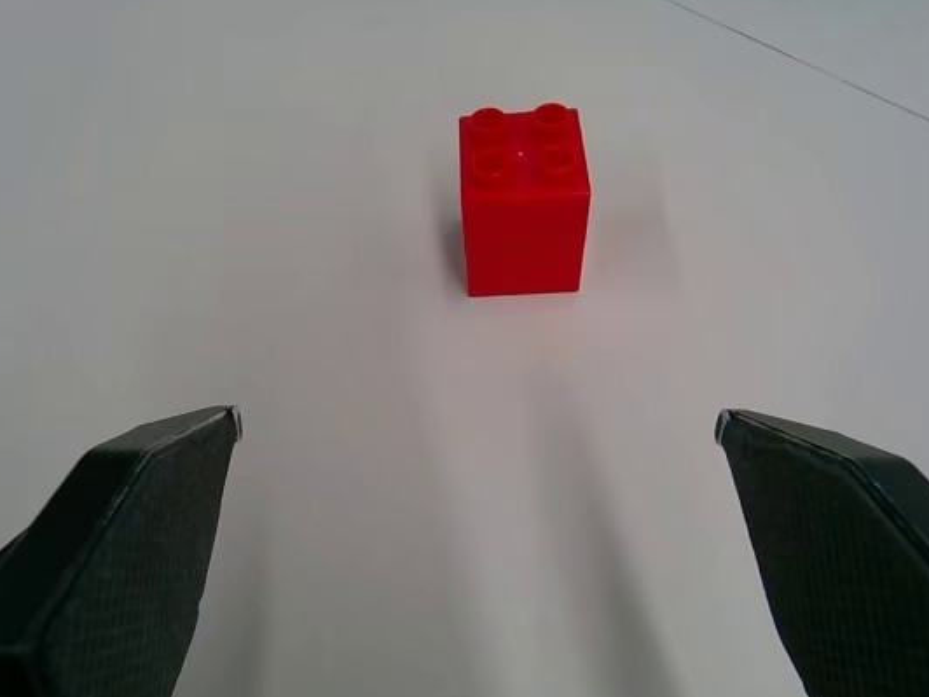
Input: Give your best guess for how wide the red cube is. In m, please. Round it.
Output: 0.03 m
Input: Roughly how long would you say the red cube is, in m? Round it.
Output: 0.05 m
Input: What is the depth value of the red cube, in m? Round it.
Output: 0.16 m
